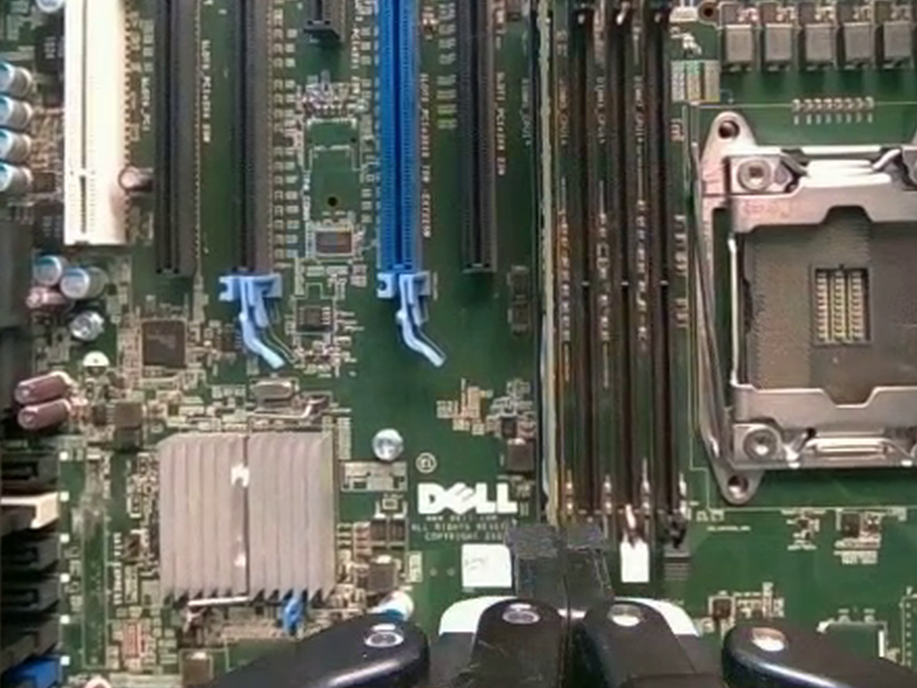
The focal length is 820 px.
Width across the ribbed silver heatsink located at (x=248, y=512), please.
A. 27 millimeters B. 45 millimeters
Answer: B. 45 millimeters
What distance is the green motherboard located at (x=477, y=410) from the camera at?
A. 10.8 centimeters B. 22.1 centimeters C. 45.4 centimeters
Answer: B. 22.1 centimeters
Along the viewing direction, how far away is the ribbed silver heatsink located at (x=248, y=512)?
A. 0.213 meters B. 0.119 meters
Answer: A. 0.213 meters
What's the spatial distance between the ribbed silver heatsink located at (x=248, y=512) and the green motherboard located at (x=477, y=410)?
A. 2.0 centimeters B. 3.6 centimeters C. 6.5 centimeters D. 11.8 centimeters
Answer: C. 6.5 centimeters
